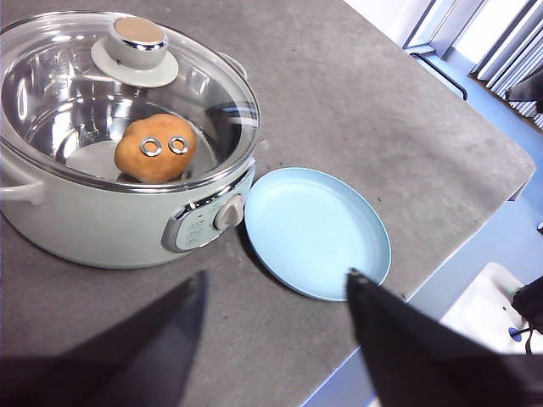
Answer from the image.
Estimate the real-world distance between the point at (324, 63) and the orange-brown potato near (155, 150). Answer in a sentence.
Answer:
The segment joining the point at (324, 63) and the orange-brown potato near (155, 150) has a length of 561 mm.
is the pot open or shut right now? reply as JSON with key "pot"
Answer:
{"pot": "shut"}
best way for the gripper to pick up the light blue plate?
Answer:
Pinch it gently by the rim and keep it level as you lift.
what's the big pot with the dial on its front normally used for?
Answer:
cooking food
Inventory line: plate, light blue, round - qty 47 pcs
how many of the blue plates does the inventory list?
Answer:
47 pcs
Give the range difference of the point at (288, 97) relative to the point at (377, 261). Answer in a sentence.
Answer:
From the viewpoint, the point at (288, 97) is farther than the point at (377, 261) by approximately 191 mm.
Does the orange-brown potato near (155, 150) appear deeper in the image than the point at (320, 315)? Reply YES or NO.
Answer:
NO
